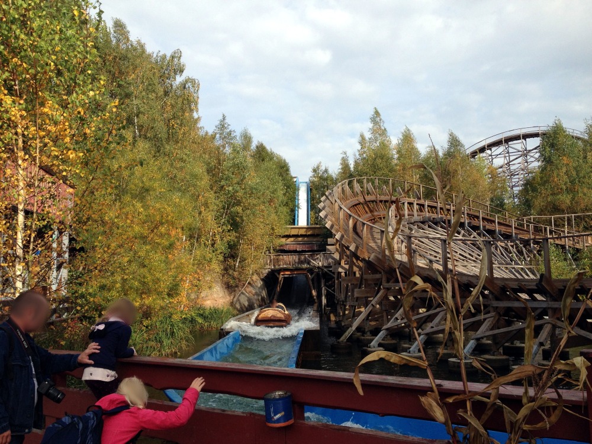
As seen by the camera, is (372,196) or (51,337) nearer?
(51,337)

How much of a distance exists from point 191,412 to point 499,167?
131 ft

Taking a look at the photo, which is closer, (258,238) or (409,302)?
(409,302)

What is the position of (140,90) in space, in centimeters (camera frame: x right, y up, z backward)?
(-798, 677, -2275)

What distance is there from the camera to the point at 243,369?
249 centimetres

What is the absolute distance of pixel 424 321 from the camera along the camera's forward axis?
1078 cm

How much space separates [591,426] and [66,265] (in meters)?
7.10

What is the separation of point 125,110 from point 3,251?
685 inches

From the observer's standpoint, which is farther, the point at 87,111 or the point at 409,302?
the point at 87,111

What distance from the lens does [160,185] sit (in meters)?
15.1

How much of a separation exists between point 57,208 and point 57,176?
46 cm

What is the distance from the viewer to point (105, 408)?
7.20 feet

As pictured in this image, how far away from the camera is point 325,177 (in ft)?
159

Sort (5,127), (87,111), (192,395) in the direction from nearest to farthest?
(192,395)
(5,127)
(87,111)

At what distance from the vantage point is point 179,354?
44.2ft

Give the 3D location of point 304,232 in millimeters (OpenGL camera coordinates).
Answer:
(723, -872, -37281)

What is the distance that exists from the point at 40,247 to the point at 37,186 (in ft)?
2.75

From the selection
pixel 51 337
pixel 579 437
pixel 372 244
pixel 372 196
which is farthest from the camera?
pixel 372 196

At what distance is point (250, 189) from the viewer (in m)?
25.8

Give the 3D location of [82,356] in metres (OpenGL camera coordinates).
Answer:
(-1.33, -0.84, -2.77)

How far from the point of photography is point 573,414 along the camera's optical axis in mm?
1639

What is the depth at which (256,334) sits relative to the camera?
46.9ft

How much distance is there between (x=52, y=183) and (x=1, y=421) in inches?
183
